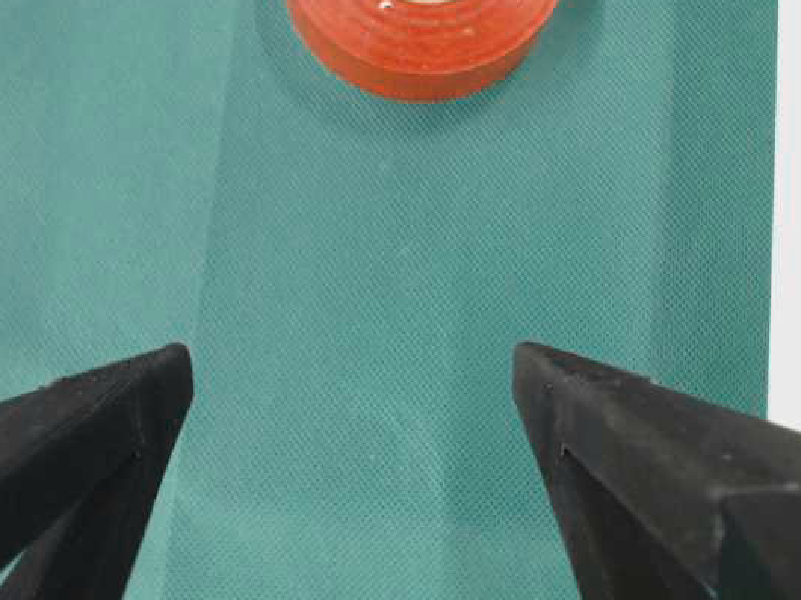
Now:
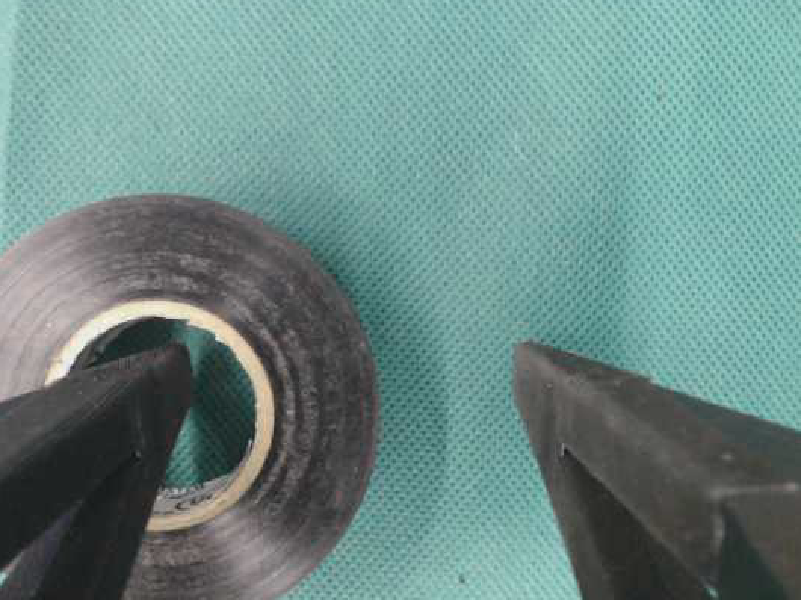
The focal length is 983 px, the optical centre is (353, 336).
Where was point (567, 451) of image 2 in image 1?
on the gripper
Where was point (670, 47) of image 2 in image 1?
out of view
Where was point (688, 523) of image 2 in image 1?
on the gripper
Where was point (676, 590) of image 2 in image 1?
on the gripper
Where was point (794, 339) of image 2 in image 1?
out of view
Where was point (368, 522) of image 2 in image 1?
out of view
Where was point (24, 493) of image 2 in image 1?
on the gripper
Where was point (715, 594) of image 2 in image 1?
on the gripper
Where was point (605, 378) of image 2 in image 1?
on the gripper
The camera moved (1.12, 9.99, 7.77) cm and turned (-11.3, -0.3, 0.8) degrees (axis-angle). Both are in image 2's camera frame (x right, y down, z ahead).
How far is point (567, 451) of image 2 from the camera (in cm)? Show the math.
Same point in image 1: it moves with the camera, so can't triangulate
Estimated depth: about 13.2 cm
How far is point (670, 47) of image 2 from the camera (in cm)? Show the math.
Same point in image 1: out of view, so can't triangulate
Estimated depth: about 17.4 cm
